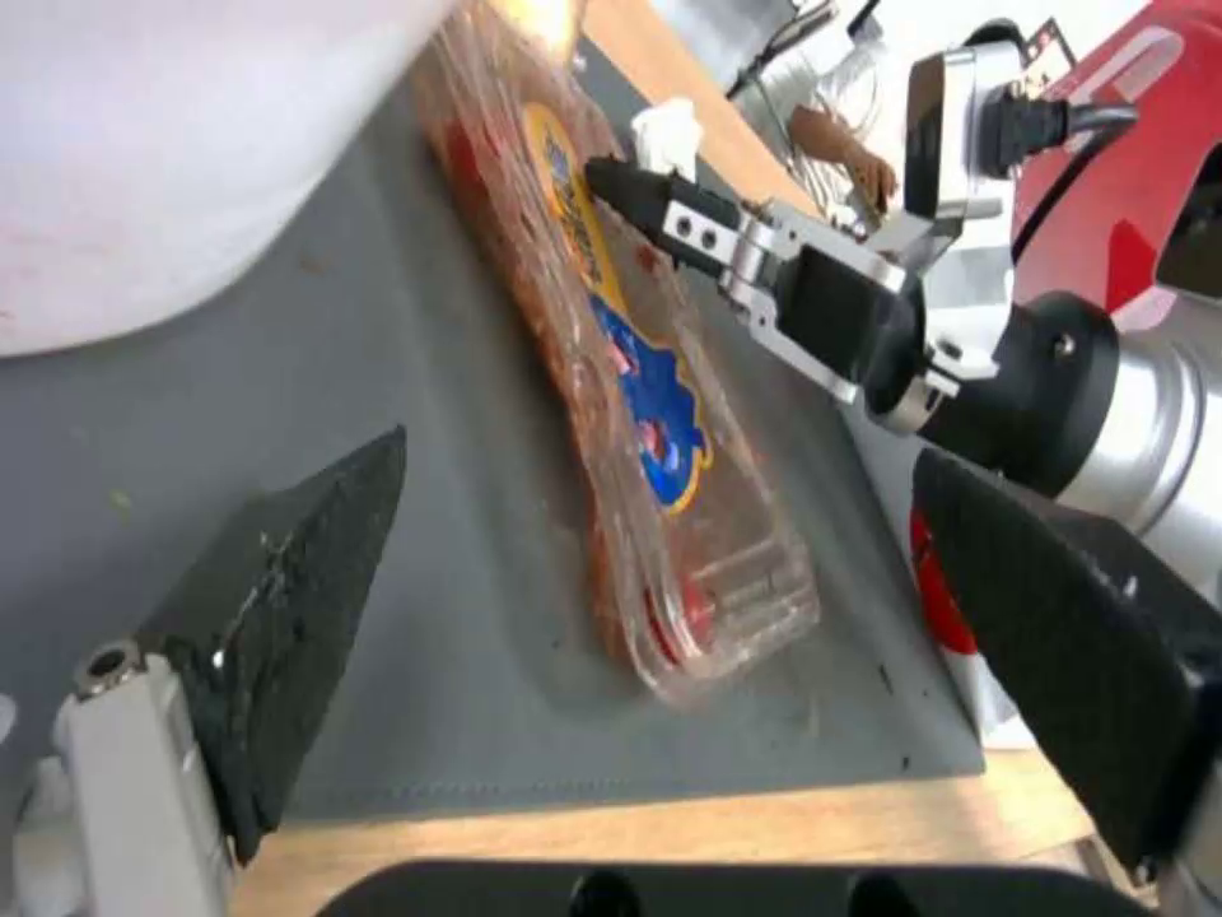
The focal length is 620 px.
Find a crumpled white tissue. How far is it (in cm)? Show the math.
Location: (668, 127)
Edge pixels: (630, 130), (701, 141)
Apparent size = √((701 - 630)² + (141 - 130)²) = 72 px
Actual size ≈ 4.5 cm
Distance = focal length × actual size / apparent size = 620 × 4.5 / 72 = 38.8 cm
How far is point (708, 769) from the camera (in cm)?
20.2
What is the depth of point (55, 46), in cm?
7.0
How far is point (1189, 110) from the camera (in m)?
0.290
